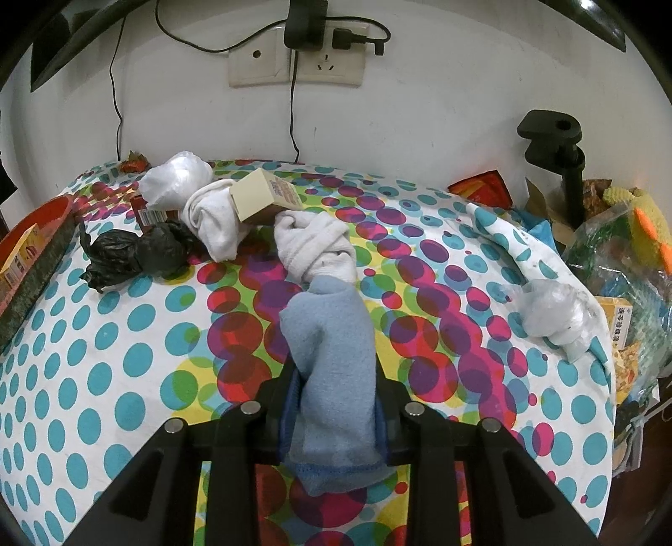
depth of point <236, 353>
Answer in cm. Around 13.7 cm.
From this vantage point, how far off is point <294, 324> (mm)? It's 97 mm away.
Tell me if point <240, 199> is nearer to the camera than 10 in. Yep
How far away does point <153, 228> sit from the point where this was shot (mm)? Its depth is about 149 mm.
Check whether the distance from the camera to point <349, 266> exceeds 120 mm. Yep
